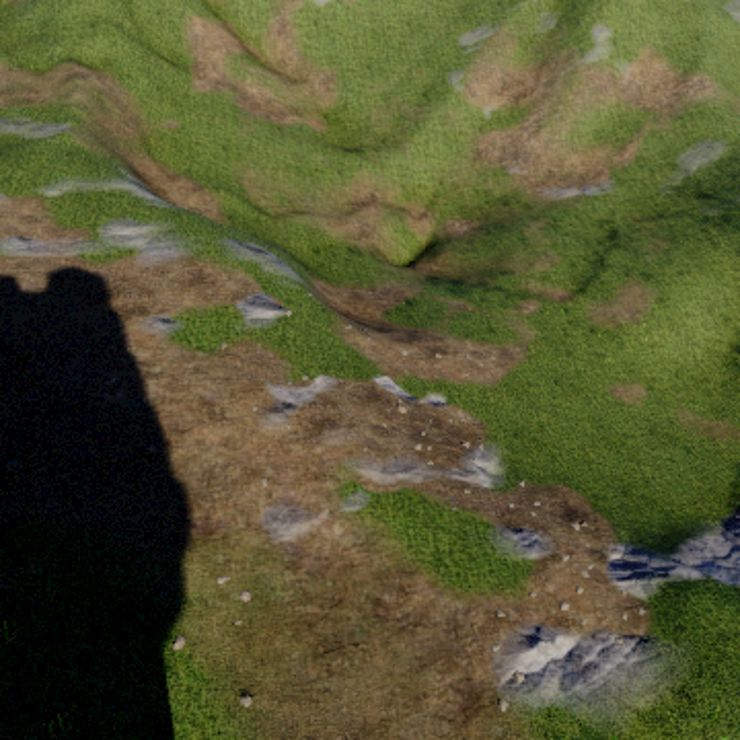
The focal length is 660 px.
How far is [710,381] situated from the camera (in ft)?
99.6

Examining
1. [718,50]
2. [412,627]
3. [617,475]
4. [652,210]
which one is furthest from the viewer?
[718,50]

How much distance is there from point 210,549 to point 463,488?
313 inches

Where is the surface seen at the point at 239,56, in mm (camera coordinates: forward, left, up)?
(46320, 8204, 20738)

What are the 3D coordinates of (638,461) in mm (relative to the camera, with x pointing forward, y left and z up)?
(25787, -11193, -3820)

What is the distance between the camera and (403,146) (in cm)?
4460

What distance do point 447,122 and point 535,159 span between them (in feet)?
21.9

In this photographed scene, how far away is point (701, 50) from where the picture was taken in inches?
1815

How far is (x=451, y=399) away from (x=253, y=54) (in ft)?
110

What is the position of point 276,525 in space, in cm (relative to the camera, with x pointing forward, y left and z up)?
(1919, 250, -443)

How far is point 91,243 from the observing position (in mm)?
27916

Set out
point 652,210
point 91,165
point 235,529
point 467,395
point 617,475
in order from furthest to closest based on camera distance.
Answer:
point 652,210 → point 91,165 → point 467,395 → point 617,475 → point 235,529

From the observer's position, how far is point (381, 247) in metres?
40.0

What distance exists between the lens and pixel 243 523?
19.1 meters

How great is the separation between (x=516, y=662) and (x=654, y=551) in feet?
23.9

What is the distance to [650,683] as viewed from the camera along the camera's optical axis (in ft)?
53.8

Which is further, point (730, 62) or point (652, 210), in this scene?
point (730, 62)

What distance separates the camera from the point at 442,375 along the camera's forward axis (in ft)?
91.3

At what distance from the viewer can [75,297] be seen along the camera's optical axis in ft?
83.6

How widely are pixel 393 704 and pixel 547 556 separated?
22.0 feet

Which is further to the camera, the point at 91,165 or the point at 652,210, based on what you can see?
the point at 652,210

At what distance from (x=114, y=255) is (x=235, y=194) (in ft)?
39.4

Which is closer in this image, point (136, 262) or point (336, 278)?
point (136, 262)
